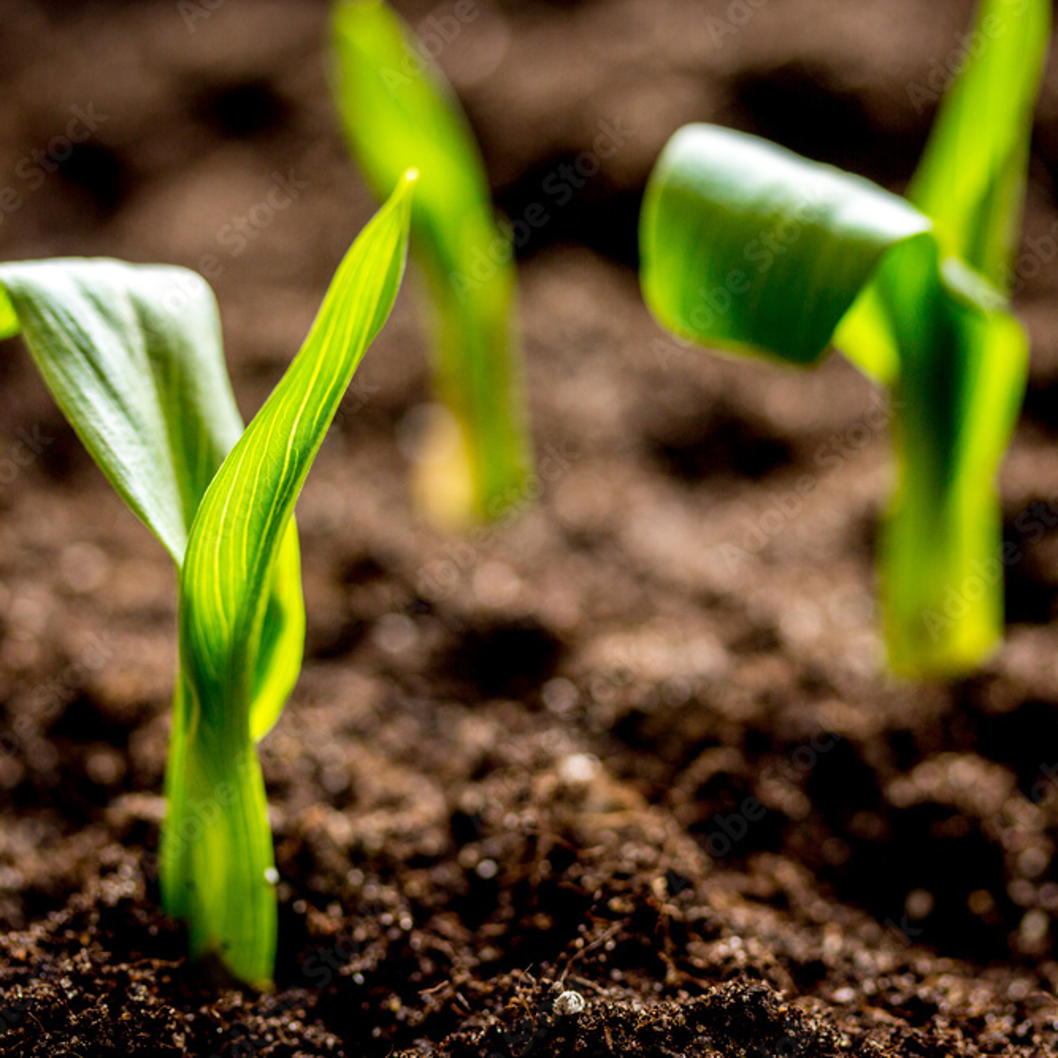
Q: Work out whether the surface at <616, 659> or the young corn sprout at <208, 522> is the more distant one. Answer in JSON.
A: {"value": "surface at <616, 659>"}
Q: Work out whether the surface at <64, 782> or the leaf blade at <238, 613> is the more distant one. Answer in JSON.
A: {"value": "surface at <64, 782>"}
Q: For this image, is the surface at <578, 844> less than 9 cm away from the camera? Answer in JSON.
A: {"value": false}
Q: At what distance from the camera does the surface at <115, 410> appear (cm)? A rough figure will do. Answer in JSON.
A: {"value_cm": 14}
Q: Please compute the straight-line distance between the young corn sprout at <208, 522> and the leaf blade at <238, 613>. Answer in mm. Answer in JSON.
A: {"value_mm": 10}
